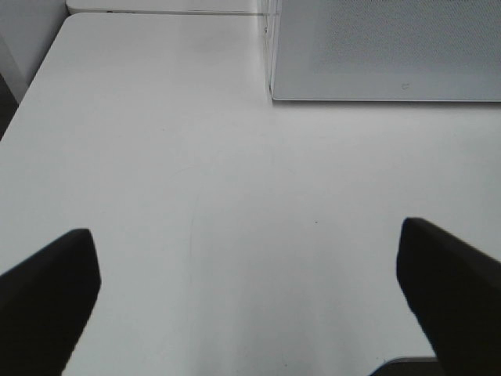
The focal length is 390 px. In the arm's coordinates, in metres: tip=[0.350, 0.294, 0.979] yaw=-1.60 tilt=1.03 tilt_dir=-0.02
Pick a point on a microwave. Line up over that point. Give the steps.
Microwave: pixel (376, 47)
Spot straight below the gripper: below the picture
Error right in the picture ≈ 0.154 m
Error up in the picture ≈ 0.354 m
Picture right, in the arm's axes = (cos(yaw), sin(yaw)) = (cos(-1.60), sin(-1.60)) = (-0.029, -1.000)
Picture up, in the arm's axes = (-sin(yaw), cos(yaw)) = (1.000, -0.029)
Move = error right · picture right + error up · picture up = 0.154 · (-0.029, -1.000) + 0.354 · (1.000, -0.029) = (0.350, -0.164) m
Target = tip + move = (0.350, 0.294) + (0.350, -0.164) = (0.700, 0.130) m
Length of the move = √(0.350² + (-0.164)²) = 0.387 m
Lined up to begin with (within 0.02 m)? 0.387 ≥ 0.02, so no
